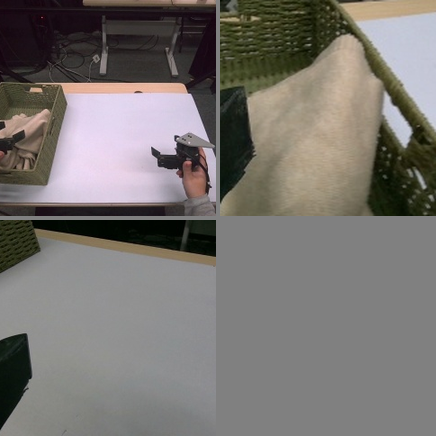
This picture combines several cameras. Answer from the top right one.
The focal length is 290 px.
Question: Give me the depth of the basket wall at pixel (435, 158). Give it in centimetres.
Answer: Roughly 18.2 cm.

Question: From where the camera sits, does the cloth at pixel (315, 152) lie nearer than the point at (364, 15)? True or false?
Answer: true

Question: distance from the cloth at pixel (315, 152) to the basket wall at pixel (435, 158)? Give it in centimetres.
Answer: It's about 8.8 cm.

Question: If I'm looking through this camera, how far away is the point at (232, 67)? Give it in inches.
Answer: 14.8 in.

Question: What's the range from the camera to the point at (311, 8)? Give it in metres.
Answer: 0.359 m, roughly.

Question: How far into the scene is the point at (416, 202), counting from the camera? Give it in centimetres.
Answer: Somewhere near 22.0 cm.

